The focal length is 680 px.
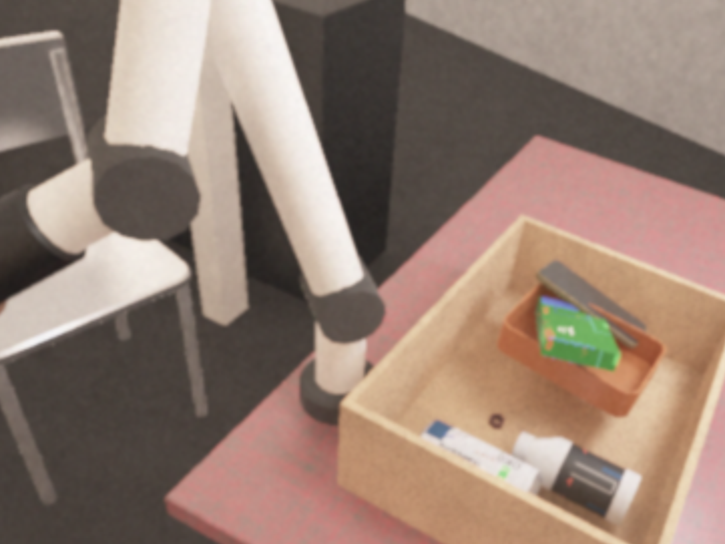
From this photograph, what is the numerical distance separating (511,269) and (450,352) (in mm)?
167

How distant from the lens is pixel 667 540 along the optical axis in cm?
50.8

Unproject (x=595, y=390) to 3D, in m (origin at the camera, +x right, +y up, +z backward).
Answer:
(0.238, -0.122, -0.674)

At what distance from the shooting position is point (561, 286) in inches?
30.17

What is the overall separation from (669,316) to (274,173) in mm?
534

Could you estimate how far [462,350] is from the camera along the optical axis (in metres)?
0.844

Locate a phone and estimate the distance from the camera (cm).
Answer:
(587, 296), 77.3 cm

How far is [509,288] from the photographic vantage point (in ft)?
3.094

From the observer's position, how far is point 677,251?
104.8cm

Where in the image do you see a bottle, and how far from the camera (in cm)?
(579,474), 64.0 cm

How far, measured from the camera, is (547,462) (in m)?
0.654

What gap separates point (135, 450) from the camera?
1.760m

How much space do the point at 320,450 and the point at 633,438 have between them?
0.351 m

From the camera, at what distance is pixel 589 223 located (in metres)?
1.099

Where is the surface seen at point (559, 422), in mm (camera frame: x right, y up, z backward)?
(224, -172, -754)
